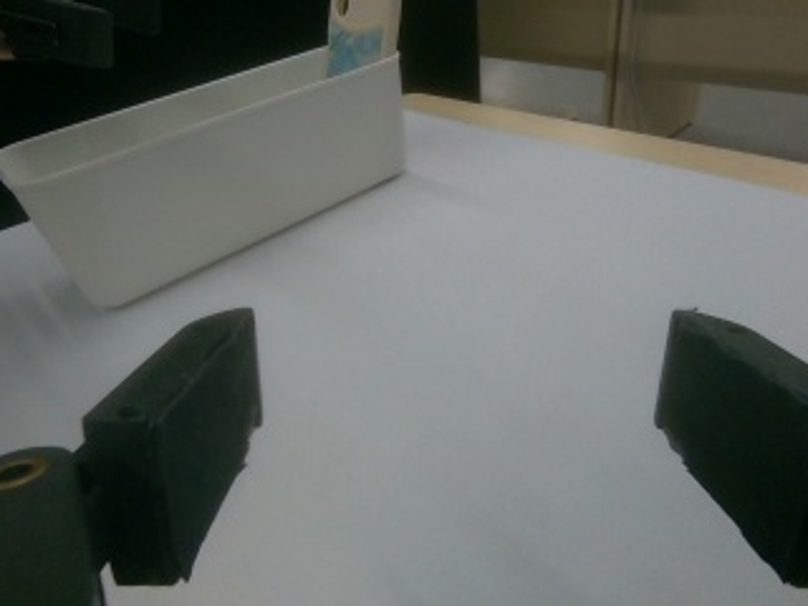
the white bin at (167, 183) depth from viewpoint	34 centimetres
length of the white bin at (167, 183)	25 centimetres
